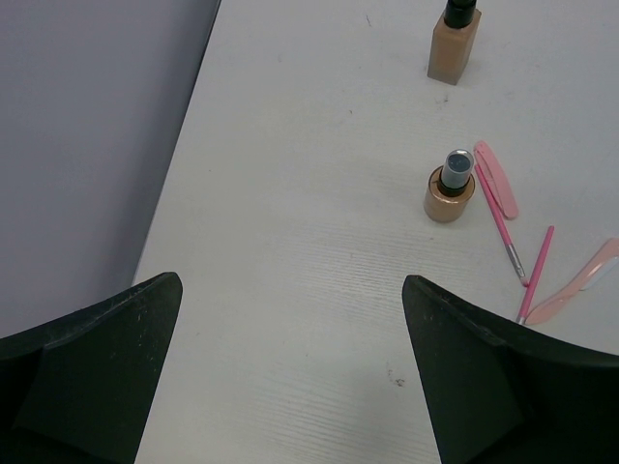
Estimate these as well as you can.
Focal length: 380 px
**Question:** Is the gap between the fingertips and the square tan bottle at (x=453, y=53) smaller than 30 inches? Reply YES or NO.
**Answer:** YES

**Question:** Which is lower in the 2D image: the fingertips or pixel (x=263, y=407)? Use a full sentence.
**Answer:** Pixel (x=263, y=407) is lower in the 2D image.

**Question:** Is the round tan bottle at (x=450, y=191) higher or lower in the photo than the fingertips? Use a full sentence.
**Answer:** In the photo, the round tan bottle at (x=450, y=191) appears higher than the fingertips.

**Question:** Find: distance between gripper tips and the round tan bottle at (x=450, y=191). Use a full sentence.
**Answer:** From the fingertips, the distance to the round tan bottle at (x=450, y=191) comes to 7.5 inches.

